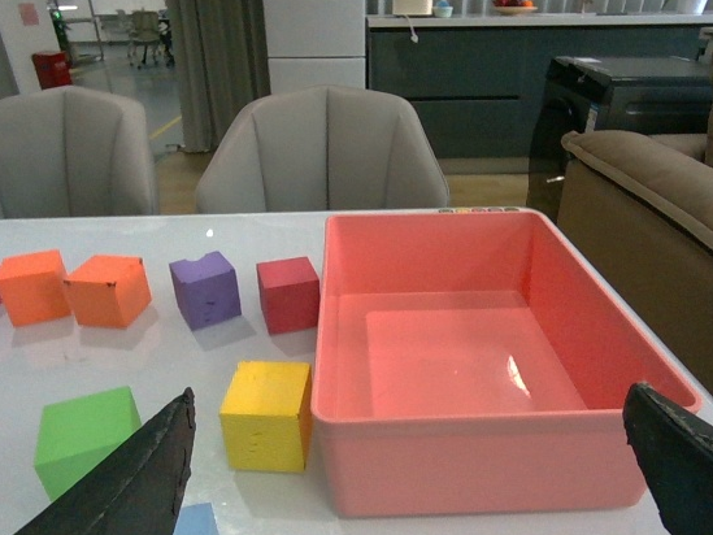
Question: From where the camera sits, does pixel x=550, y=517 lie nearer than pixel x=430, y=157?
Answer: Yes.

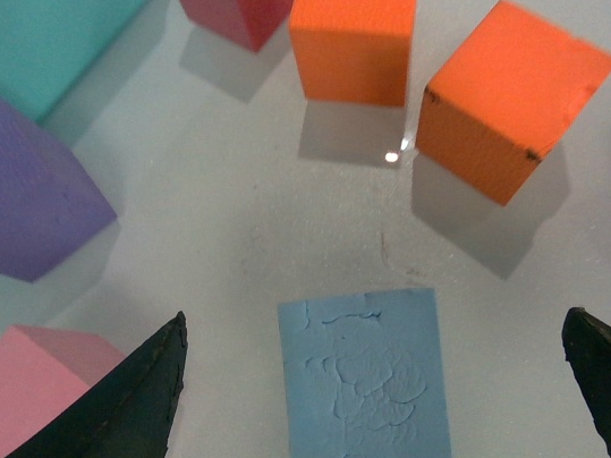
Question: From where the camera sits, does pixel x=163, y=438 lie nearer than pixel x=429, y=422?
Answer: Yes.

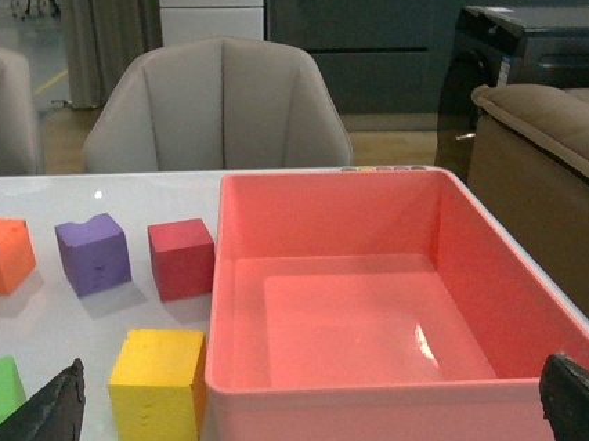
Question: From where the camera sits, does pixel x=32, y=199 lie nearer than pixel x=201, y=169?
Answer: Yes.

